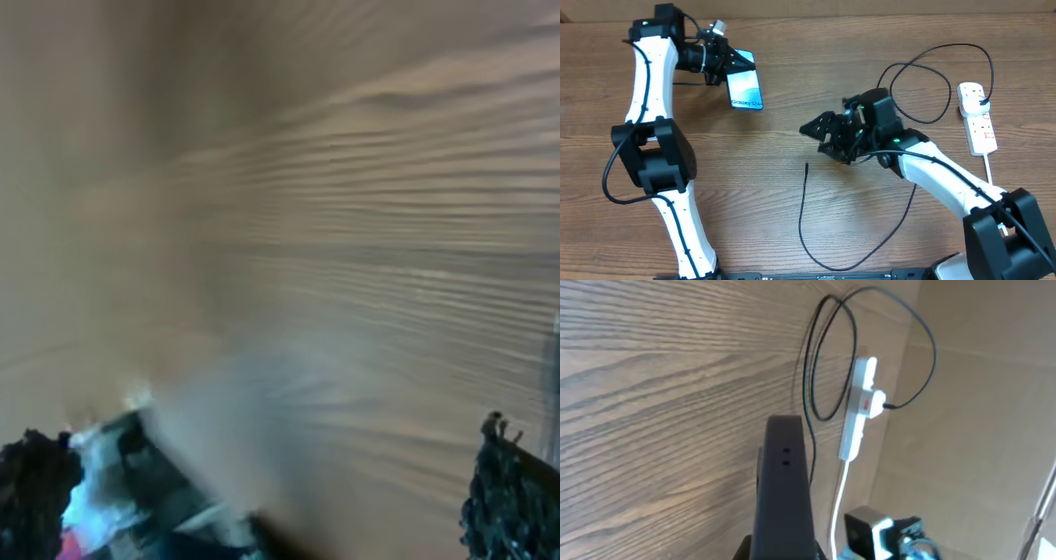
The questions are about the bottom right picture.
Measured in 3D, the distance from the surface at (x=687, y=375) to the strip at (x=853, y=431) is 0.443 m.
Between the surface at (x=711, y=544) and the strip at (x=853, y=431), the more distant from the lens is the strip at (x=853, y=431).
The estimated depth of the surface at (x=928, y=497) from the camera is 1.027 m.
